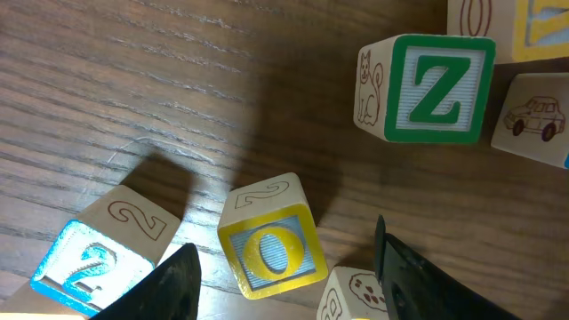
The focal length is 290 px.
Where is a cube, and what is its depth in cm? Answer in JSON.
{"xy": [530, 134], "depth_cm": 10.2}
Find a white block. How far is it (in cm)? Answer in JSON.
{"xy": [352, 301], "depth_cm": 11.0}
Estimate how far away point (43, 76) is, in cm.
10.4
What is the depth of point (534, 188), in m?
0.128
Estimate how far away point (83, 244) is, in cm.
9.0
